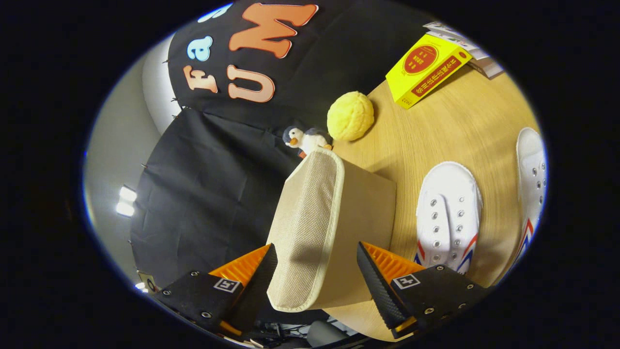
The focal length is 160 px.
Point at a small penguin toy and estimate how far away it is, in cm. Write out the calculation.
Location: (306, 141)
Opposite edges: (283, 140), (330, 145)
Apparent span = sqrt((330 - 283)^2 + (145 - 140)^2) = 47 px
Actual span: about 19.5 cm
Distance = focal length * actual span / apparent span = 160 * 19.5 / 47 = 66.4 cm
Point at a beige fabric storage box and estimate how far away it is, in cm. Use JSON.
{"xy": [334, 211], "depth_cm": 18.6}
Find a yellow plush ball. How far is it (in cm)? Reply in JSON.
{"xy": [351, 112], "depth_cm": 37.3}
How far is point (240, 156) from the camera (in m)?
0.99
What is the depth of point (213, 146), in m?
0.93
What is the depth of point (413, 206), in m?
0.22
